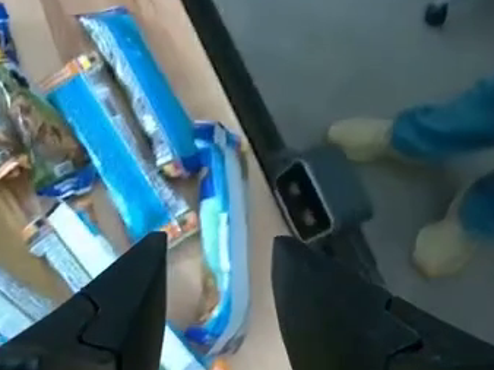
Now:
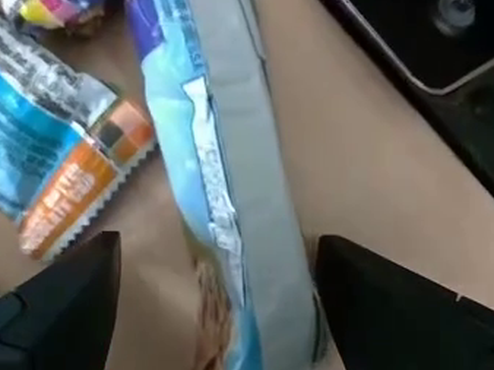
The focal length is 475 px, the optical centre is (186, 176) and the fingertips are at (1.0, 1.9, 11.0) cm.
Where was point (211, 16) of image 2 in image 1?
[232, 191]
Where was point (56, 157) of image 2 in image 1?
[159, 224]
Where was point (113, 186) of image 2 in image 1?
[177, 241]
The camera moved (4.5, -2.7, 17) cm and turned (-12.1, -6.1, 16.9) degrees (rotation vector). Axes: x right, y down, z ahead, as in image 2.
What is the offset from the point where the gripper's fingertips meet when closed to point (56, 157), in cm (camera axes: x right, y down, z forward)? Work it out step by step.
Match in image 1: (159, 224)
Lens distortion: small
Without the rotation = (159, 224) rotated by (12.1, 6.1, -16.9) degrees = (209, 123)
Shift in x = 209 - 56 = 153 px
Pixels from centre = 209 - 186 = 23 px
Depth = (focal length · move right - pixels from centre · move ahead) / shift = (475 · 4.5 - 23 · 17) / 153 = (2137.5 - 391) / 153 = 1746.5 / 153 = 11.4 cm
Right of the camera = (x - centre x) · depth / focal length = (56 - 186) · 11.4 / 475 = -3.1 cm
Down from the camera = (y - centre y) · depth / focal length = (157 - 176) · 11.4 / 475 = -0.5 cm
Offset = (right, down, depth) - fingertips = (-3.1, -0.5, 11.4) - (1.0, 1.9, 11.0) = (-4.1, -2.4, 0.4) cm
Is that point where the fingertips would close? no
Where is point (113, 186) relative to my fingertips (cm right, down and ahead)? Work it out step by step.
Match in image 1: (177, 241)
Lens distortion: small
Without the rotation = (177, 241) rotated by (12.1, 6.1, -16.9) degrees = (232, 134)
Shift in x = 232 - 113 = 119 px
Pixels from centre = 232 - 186 = 46 px
Depth = (focal length · move right - pixels from centre · move ahead) / shift = (475 · 4.5 - 46 · 17) / 119 = (2137.5 - 782) / 119 = 1355.5 / 119 = 11.4 cm
Right of the camera = (x - centre x) · depth / focal length = (113 - 186) · 11.4 / 475 = -1.8 cm
Down from the camera = (y - centre y) · depth / focal length = (186 - 176) · 11.4 / 475 = 0.2 cm
Offset = (right, down, depth) - fingertips = (-1.8, 0.2, 11.4) - (1.0, 1.9, 11.0) = (-2.8, -1.7, 0.4) cm
Is that point where the fingertips would close? maybe
